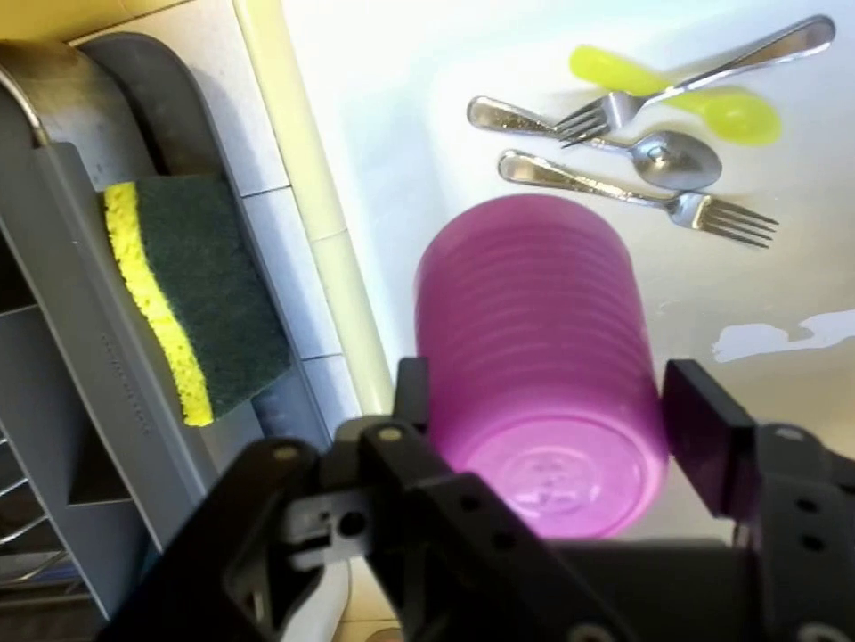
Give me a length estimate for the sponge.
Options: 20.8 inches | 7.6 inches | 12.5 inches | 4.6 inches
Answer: 4.6 inches
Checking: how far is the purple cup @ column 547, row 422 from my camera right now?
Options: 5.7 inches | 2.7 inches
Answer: 5.7 inches
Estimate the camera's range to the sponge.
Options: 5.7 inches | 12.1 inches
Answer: 12.1 inches
